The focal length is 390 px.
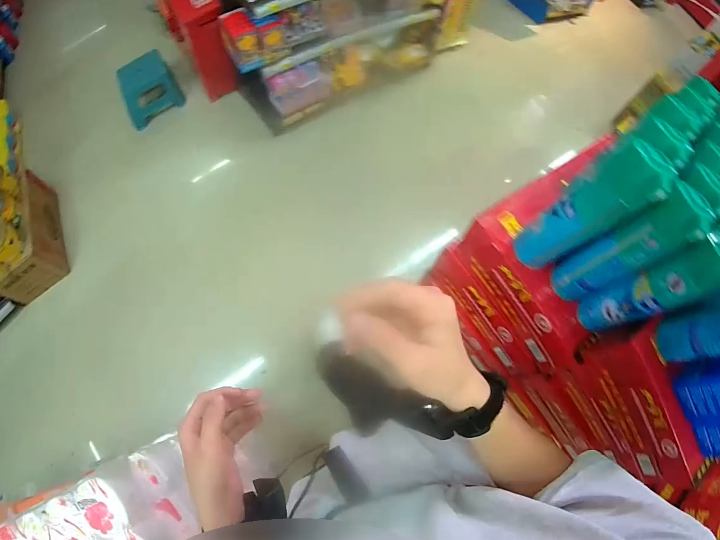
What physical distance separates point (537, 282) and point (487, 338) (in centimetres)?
21.3

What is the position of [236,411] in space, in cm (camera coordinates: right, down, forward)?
(-13.2, 14.8, 37.8)

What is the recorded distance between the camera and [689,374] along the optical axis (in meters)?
0.351

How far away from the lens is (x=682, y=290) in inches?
12.49

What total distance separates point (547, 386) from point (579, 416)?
8.5 centimetres

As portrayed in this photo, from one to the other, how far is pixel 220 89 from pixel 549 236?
70.07 inches

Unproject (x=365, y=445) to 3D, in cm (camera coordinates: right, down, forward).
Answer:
(0.6, 24.4, 50.7)

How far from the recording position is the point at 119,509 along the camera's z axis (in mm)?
375

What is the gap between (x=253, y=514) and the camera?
1.118 feet

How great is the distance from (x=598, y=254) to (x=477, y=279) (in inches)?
9.57

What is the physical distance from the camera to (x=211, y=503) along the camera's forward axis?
0.304 metres

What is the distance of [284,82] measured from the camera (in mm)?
1363

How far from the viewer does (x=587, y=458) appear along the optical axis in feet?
1.045

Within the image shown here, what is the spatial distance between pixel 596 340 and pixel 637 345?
0.327 feet

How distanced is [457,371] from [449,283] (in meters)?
0.480

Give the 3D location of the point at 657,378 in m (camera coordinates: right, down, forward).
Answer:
(0.382, 0.138, 0.380)

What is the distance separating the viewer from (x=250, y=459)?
2.845 ft

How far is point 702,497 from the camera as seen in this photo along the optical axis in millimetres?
498
